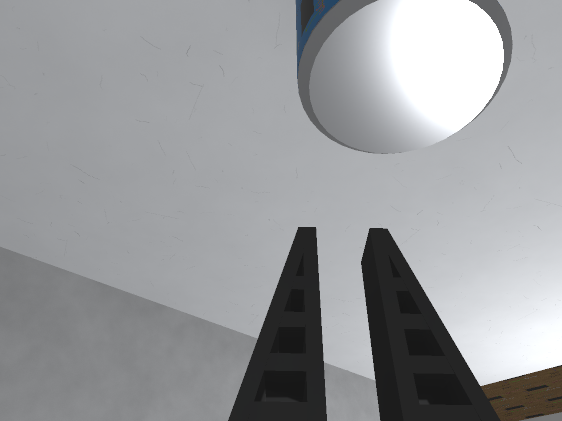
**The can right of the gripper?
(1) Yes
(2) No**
(1)

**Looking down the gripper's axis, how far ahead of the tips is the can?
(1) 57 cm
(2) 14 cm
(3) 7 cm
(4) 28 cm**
(3)

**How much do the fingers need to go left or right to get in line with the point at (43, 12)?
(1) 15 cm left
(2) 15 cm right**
(1)

